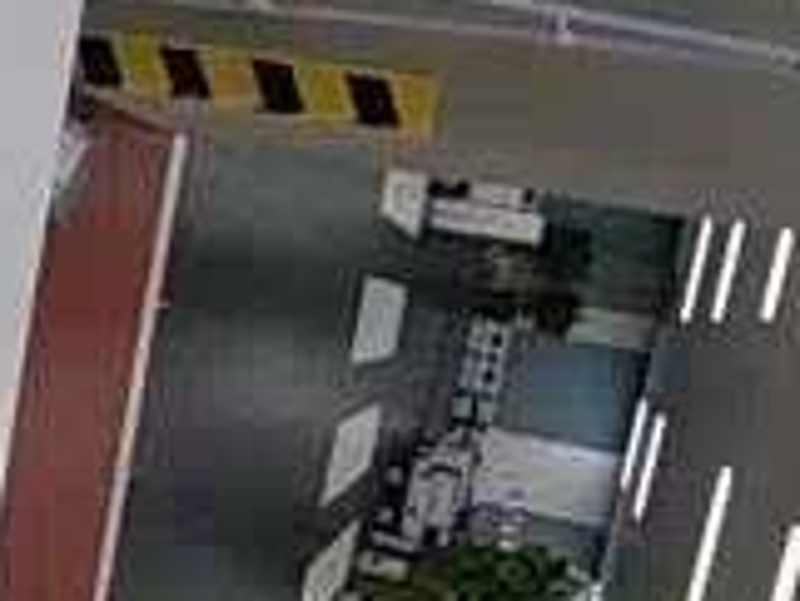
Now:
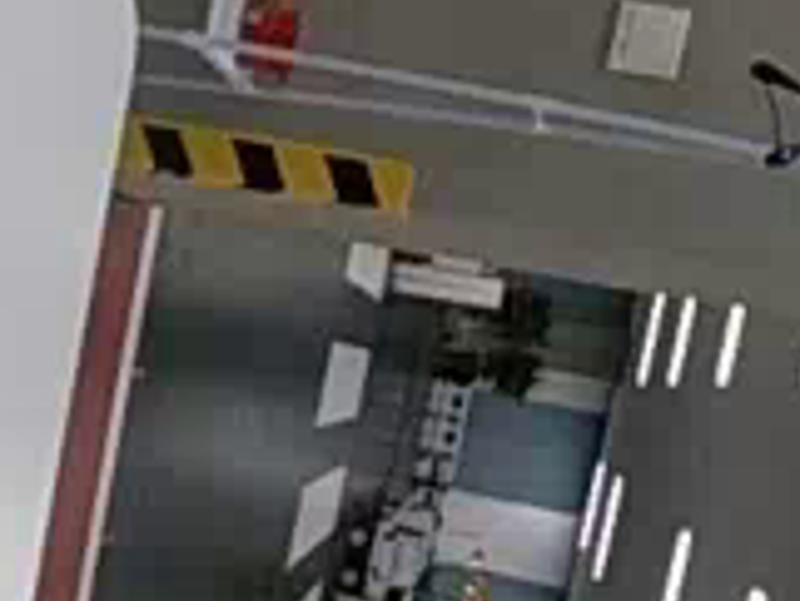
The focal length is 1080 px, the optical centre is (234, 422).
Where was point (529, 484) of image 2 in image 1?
[569, 423]
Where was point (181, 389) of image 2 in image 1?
[208, 325]
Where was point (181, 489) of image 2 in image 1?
[210, 427]
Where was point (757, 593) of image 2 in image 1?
[799, 530]
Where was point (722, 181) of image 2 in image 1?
[755, 90]
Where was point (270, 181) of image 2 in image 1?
[290, 102]
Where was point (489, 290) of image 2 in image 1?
[529, 225]
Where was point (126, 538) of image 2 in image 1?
[156, 473]
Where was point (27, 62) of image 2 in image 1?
out of view
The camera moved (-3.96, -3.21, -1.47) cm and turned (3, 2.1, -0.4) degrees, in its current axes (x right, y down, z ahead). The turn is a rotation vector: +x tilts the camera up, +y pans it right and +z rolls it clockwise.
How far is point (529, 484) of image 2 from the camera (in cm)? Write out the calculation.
Same point in image 1: (569, 423)
Lens distortion: small
With the camera's turn undone = (569, 423) rotated by (-3, -2.1, 0.4) degrees = (526, 481)
Shift in x = 526 - 529 = -3 px, too small to triangulate
Estimated depth ≈ 1397.9 cm
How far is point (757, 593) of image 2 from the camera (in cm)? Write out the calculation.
Same point in image 1: (799, 530)
Lens distortion: small
With the camera's turn undone = (799, 530) rotated by (-3, -2.1, 0.4) degrees = (752, 589)
Shift in x = 752 - 757 = -5 px, too small to triangulate
Estimated depth ≈ 605.4 cm
